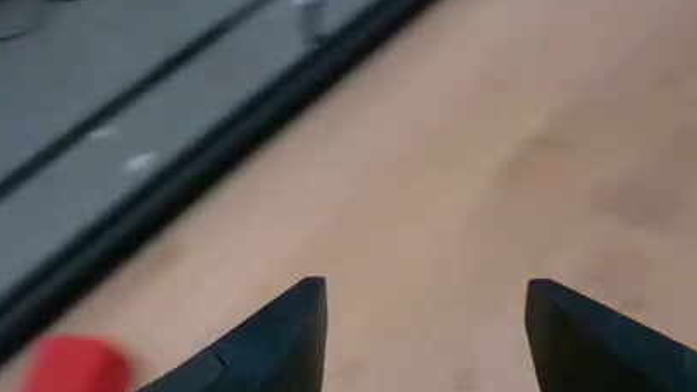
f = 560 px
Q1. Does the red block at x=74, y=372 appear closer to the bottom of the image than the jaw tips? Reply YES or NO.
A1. YES

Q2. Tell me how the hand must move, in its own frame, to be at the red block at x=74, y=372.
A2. left 13.0 cm, down 7.9 cm, forward 8.9 cm

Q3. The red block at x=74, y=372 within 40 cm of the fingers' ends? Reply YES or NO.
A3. YES

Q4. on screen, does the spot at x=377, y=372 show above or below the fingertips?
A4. below

